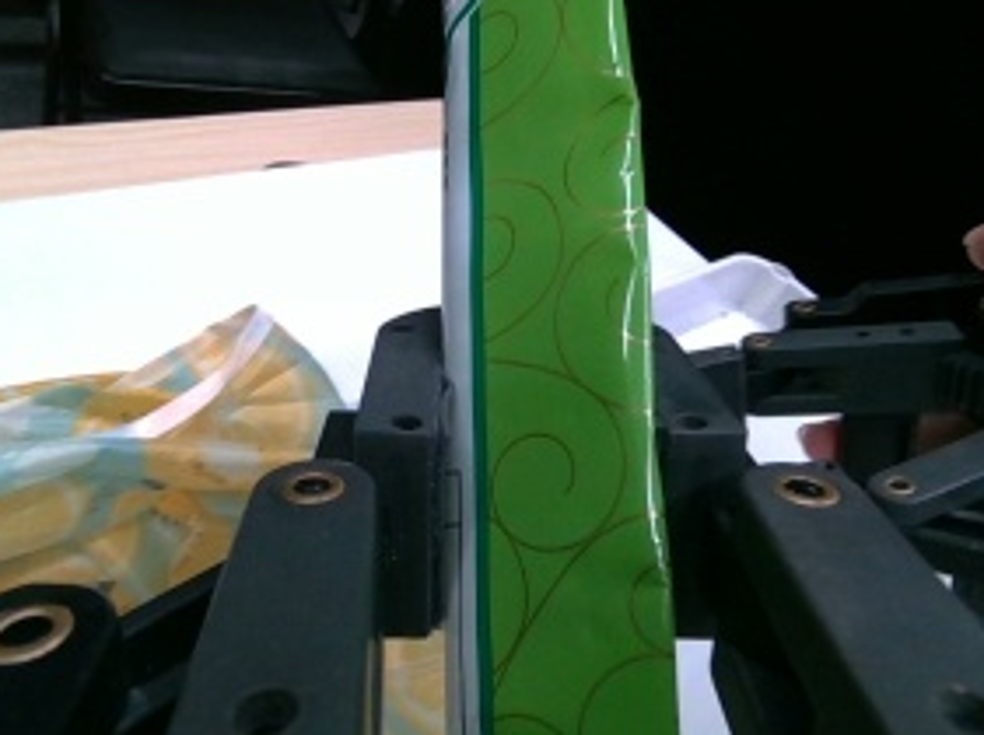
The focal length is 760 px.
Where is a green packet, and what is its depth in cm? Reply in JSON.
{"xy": [565, 715], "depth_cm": 7.3}
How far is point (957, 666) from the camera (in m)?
0.053
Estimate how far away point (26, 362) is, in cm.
30.8
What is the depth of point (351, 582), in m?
0.062
